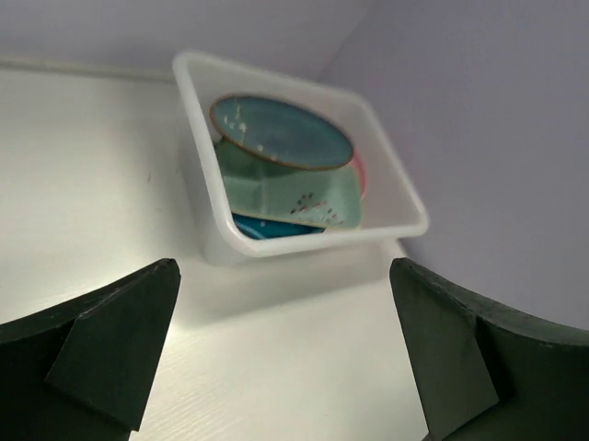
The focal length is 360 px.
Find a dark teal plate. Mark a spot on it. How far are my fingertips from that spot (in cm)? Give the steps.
Where the fingertips would meet: at (282, 265), depth ≈ 14.9 cm
Dark teal plate: at (277, 130), depth ≈ 54.6 cm
Forward = object depth - fingertip depth = 54.6 - 14.9 = 39.7 cm
Right of the fingertips ≈ -2.4 cm
Down from the fingertips ≈ -16.0 cm
Straight-line distance = sqrt(forward^2 + right^2 + down^2) = sqrt(39.7^2 + (-2.4)^2 + (-16.0)^2) = 42.9 cm
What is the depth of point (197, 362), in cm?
42.1
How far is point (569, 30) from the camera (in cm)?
51.0
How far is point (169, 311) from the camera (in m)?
0.143
